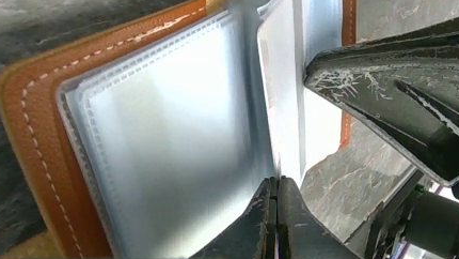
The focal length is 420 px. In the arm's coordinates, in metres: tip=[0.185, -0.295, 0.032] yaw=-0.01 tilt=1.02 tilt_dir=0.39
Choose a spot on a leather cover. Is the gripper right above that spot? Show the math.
Leather cover: pixel (26, 87)
Going straight down, the gripper lands at: (249, 179)
Gap right in the image ≈ -0.064 m
Gap up in the image ≈ 0.059 m
Image right, in the arm's axes = (cos(yaw), sin(yaw)) = (cos(-0.01), sin(-0.01)) = (1.000, -0.010)
Image up, in the arm's axes = (-sin(yaw), cos(yaw)) = (0.010, 1.000)
Move = gap right × image right + gap up × image up = -0.064 × (1.000, -0.010) + 0.059 × (0.010, 1.000) = (-0.063, 0.060) m
Target = tip + move = (0.185, -0.295) + (-0.063, 0.060) = (0.122, -0.235) m
Distance to move = √((-0.063)² + 0.060²) = 0.087 m
Lined up (within 0.02 m)? 0.087 ≥ 0.02, so no
